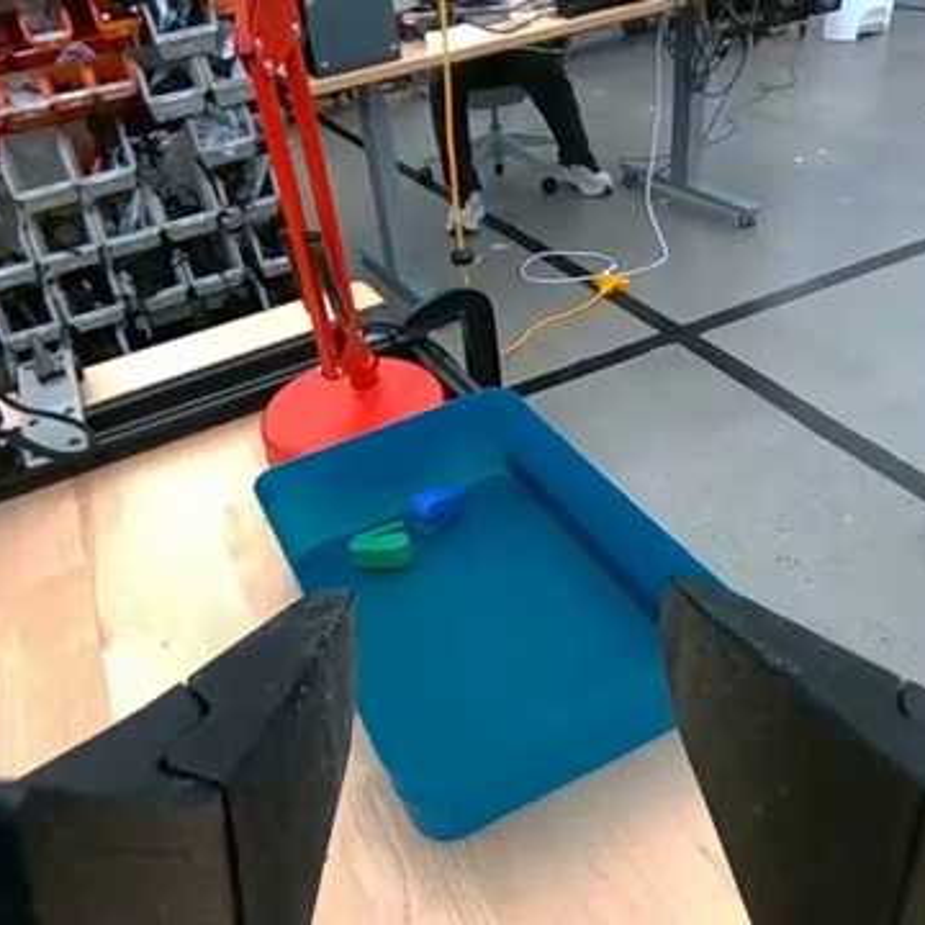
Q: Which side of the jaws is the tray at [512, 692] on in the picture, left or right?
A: Right
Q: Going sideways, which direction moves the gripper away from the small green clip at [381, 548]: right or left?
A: Right
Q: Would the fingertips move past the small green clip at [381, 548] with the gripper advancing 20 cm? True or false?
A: False
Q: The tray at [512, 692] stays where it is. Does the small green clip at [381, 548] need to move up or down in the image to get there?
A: Down
